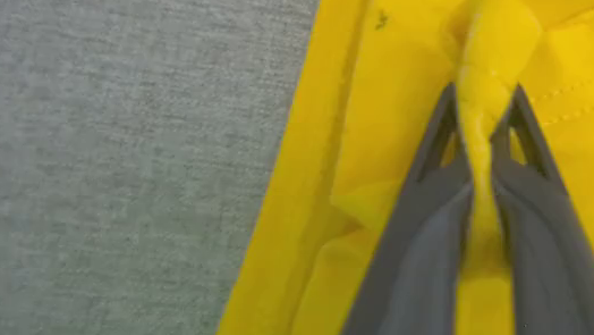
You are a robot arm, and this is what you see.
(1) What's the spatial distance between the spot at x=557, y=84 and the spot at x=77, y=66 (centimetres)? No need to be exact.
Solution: 10 cm
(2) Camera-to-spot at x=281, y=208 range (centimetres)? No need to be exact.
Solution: 12 cm
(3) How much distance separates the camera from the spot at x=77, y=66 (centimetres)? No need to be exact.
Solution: 13 cm
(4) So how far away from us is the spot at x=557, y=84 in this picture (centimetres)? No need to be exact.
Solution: 11 cm
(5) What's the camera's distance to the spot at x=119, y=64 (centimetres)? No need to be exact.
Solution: 13 cm
